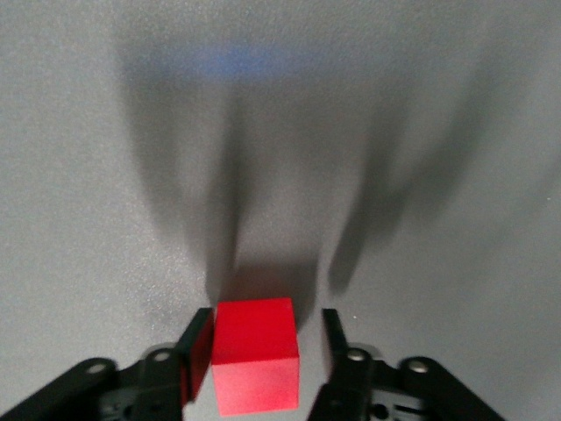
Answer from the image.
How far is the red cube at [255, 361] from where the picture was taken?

The red cube at [255, 361] sits about 5.1 inches away.

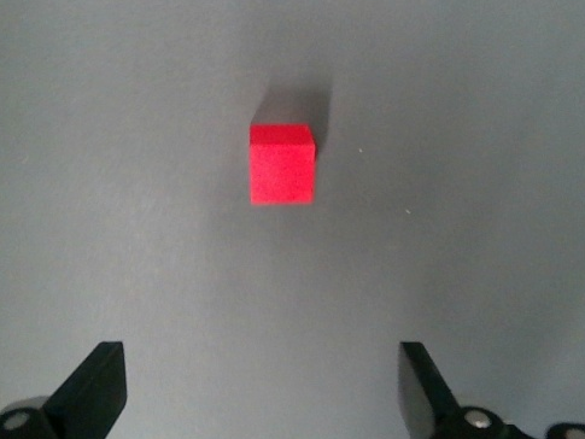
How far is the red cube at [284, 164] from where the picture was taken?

The red cube at [284, 164] sits about 9.9 inches away.

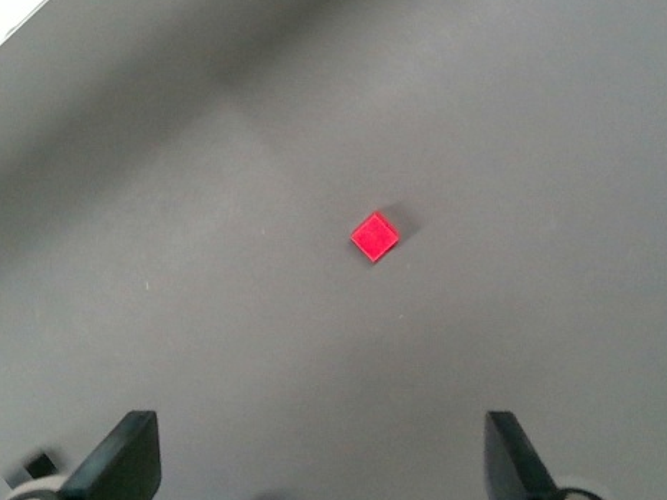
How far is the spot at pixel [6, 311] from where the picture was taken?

The spot at pixel [6, 311] sits about 26.9 inches away.

